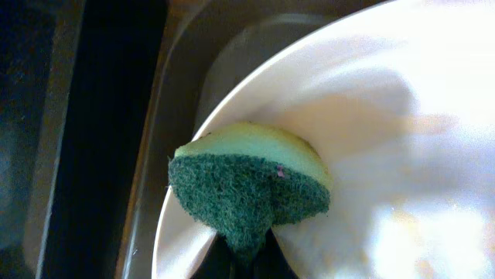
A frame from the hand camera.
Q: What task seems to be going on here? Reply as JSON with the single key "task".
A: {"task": "wiping a white plate with a sponge"}
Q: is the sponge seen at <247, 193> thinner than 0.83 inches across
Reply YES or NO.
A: NO
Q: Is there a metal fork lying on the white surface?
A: No, there is no fork on the white surface.
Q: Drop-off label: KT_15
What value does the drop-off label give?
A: KT_15
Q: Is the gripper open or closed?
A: The gripper is closed on the object it is holding.
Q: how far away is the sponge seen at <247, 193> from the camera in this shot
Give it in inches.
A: 3.1
